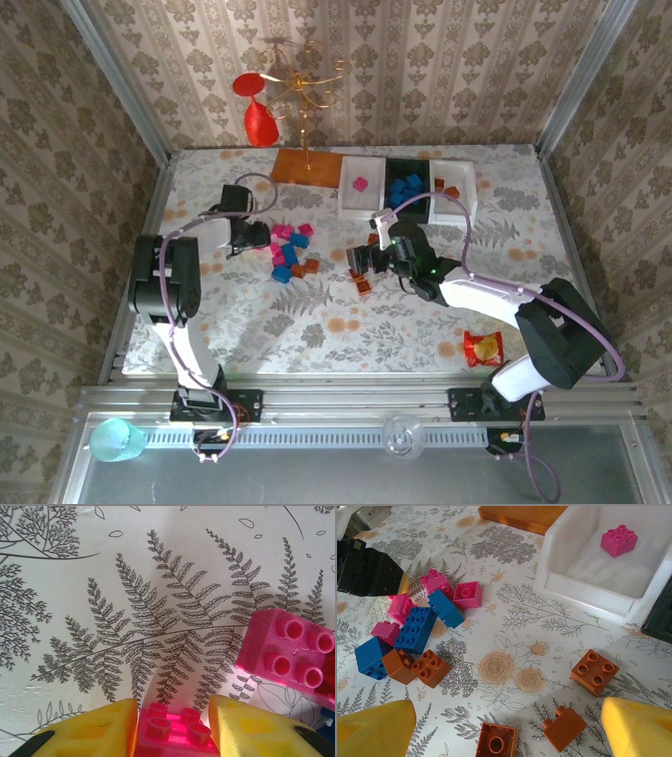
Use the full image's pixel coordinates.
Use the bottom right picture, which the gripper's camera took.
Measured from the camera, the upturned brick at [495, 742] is 18.0cm away.
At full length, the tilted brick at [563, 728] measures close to 3.1cm.
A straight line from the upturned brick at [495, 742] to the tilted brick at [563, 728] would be 6.2cm long.
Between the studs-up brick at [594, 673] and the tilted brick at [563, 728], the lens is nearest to the tilted brick.
